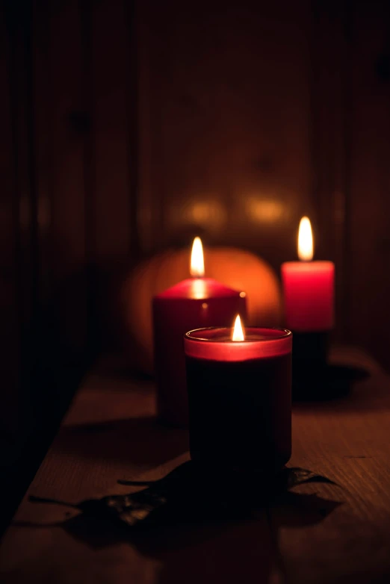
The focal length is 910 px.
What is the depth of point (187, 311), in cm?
71.7
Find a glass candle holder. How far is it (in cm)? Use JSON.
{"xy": [240, 397], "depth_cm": 59.1}
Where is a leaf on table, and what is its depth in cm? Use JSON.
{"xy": [193, 496], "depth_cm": 55.3}
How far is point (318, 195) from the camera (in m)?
1.114
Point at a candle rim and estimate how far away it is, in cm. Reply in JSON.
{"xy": [246, 333], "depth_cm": 64.7}
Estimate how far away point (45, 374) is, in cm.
111.3
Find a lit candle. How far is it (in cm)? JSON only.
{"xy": [181, 320], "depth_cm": 71.8}
